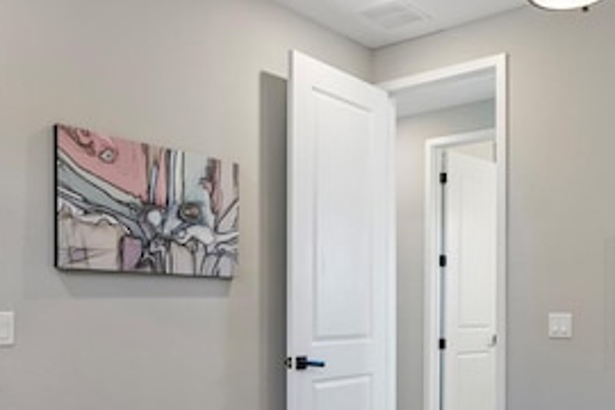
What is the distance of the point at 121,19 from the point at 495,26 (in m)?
1.73

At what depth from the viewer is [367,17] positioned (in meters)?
3.60

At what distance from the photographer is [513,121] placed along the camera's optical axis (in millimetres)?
3234

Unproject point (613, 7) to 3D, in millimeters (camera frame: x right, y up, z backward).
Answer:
(1406, 897, -2946)

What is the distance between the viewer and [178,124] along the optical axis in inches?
121

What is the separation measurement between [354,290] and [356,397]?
22.3 inches

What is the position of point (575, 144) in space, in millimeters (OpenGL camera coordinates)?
(1269, 290, -2989)

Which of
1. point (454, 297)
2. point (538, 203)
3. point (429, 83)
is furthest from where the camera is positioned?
point (454, 297)

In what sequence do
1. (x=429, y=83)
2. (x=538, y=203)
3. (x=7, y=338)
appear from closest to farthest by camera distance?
(x=7, y=338), (x=538, y=203), (x=429, y=83)

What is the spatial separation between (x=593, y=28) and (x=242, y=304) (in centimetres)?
208

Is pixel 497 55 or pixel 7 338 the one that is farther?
pixel 497 55

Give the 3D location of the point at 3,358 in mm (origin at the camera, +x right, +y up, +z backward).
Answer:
(-1020, -551, -2461)

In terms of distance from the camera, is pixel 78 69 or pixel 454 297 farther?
pixel 454 297

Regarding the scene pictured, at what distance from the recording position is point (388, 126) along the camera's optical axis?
380 centimetres

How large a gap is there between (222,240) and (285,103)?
827mm

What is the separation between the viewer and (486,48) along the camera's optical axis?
341 cm

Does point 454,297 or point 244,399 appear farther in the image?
point 454,297

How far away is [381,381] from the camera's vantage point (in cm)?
352

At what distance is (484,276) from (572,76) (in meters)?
2.24

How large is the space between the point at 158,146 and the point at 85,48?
0.43 m

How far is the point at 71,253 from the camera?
2635 mm

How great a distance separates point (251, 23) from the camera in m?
3.43

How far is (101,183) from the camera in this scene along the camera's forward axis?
2.76 metres
